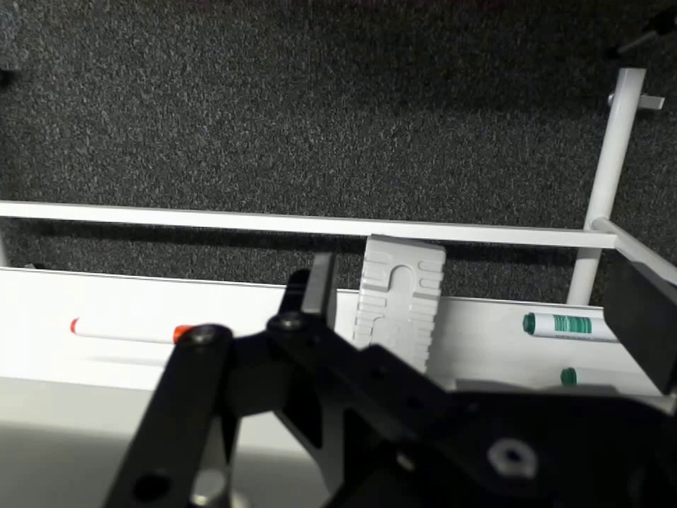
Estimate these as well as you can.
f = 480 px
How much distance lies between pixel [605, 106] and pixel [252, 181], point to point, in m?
0.727
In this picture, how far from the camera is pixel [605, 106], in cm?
91.9
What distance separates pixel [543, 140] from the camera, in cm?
95.4
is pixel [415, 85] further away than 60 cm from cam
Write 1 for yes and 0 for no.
1
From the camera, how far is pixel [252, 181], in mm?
1062
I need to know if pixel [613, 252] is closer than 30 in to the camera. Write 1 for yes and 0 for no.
0
